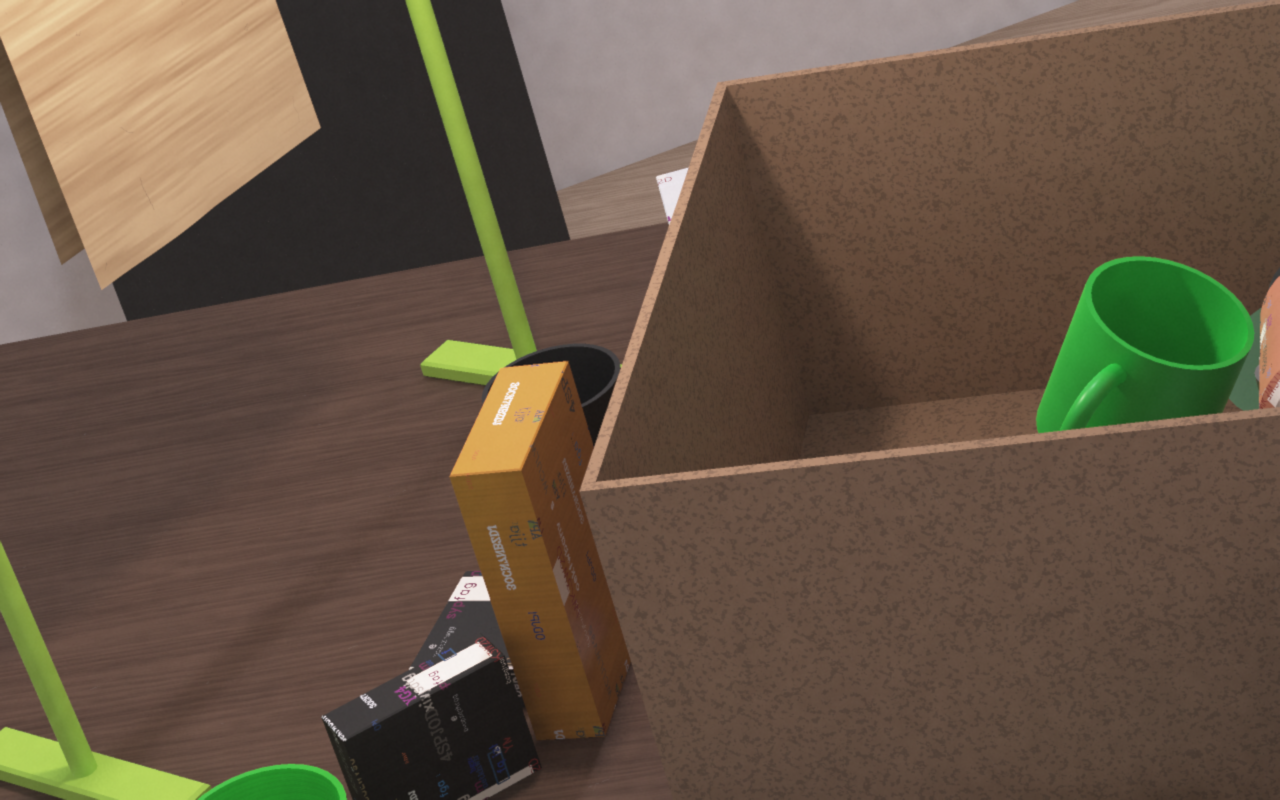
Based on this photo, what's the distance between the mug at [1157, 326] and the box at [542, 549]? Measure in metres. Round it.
0.3
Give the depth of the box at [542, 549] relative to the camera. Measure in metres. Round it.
1.4
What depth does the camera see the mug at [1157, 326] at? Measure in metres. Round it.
1.4
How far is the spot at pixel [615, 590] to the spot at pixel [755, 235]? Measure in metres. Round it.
0.4
